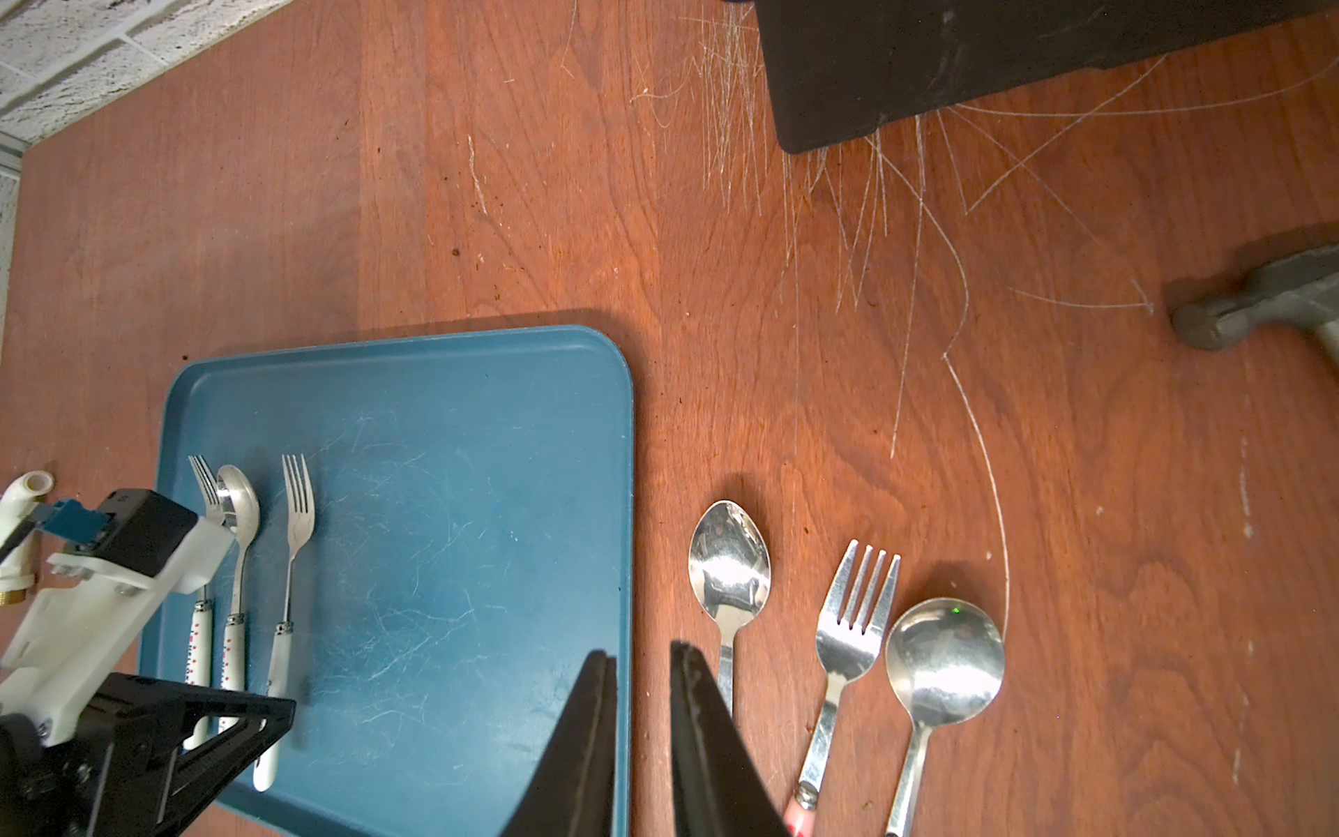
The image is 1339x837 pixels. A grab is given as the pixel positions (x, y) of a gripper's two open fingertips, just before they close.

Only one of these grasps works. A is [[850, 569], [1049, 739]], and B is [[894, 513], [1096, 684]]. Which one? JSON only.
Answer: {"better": "A", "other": "slips"}

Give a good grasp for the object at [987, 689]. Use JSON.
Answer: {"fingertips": [[870, 645], [1014, 680]]}

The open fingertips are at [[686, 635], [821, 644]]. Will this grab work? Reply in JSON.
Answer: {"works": false, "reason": "slips"}

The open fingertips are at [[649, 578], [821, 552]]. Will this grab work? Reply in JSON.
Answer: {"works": true}

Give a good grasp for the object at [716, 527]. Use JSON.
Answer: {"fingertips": [[669, 561], [797, 565]]}

